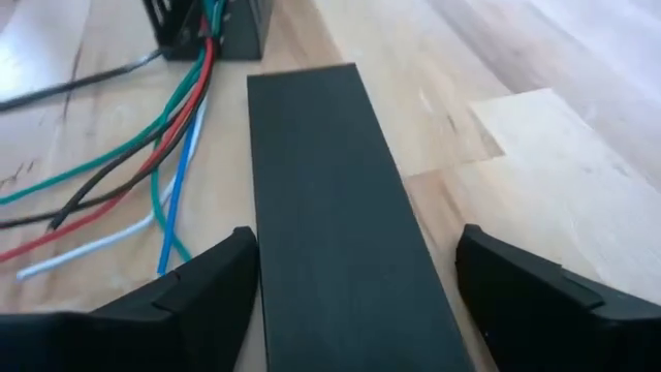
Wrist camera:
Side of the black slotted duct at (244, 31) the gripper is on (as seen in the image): right
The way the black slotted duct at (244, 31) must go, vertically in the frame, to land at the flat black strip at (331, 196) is down.
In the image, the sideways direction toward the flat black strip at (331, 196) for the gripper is left.
